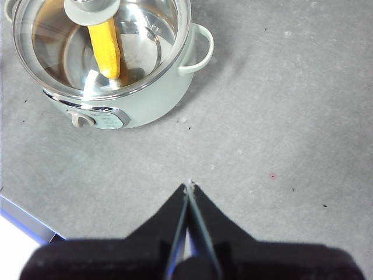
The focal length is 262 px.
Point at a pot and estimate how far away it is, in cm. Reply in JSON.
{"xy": [151, 105], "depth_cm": 37.5}
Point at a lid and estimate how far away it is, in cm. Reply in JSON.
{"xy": [151, 35], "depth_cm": 46.1}
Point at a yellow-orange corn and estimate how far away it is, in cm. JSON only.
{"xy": [105, 44], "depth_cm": 35.7}
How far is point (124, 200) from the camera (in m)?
0.429
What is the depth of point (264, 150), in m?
0.440
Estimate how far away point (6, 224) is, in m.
0.422
